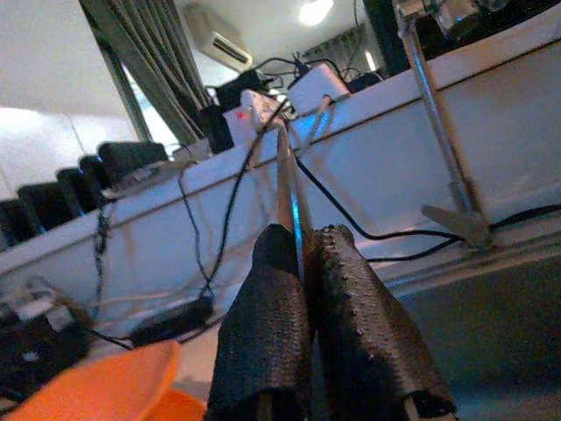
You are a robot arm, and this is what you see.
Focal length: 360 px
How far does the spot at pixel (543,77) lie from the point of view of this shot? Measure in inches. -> 16.2 in
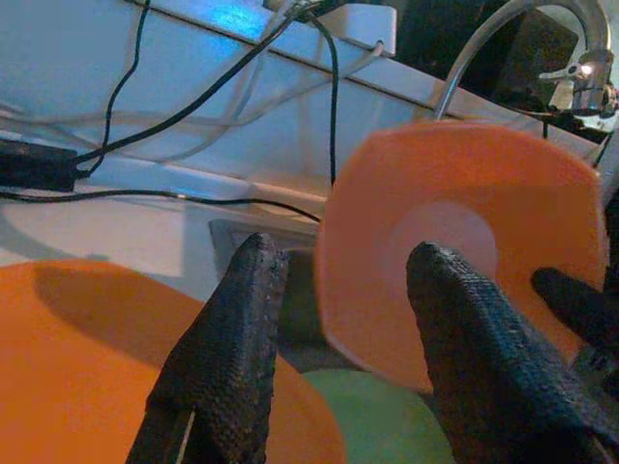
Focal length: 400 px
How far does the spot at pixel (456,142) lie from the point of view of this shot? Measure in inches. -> 11.9 in
